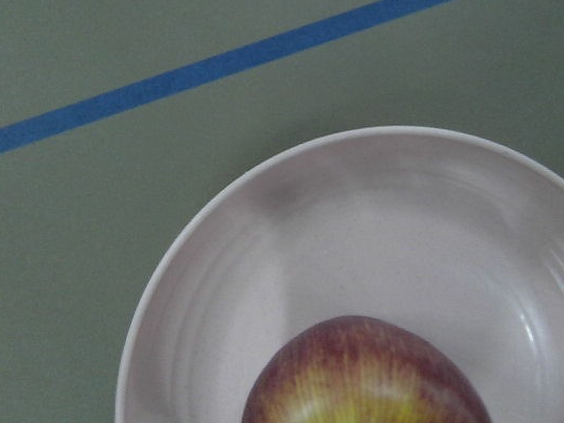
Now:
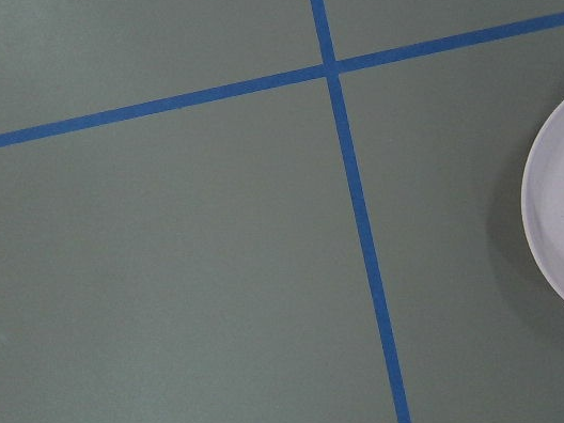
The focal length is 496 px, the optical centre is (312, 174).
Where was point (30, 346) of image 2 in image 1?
out of view
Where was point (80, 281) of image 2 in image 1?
out of view
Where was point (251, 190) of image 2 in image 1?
out of view
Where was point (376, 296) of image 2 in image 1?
out of view
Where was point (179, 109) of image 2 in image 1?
out of view
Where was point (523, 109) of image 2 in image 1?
[152, 246]
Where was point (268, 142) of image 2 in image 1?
out of view
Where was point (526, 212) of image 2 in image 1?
out of view
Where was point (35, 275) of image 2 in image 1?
out of view
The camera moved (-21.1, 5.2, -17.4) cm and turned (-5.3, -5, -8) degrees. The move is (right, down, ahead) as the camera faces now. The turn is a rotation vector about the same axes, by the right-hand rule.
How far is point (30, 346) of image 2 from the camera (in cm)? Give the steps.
In image 1: out of view, so can't triangulate
Depth ≈ 39.9 cm
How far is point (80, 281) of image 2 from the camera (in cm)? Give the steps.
In image 1: out of view, so can't triangulate
Depth ≈ 39.7 cm
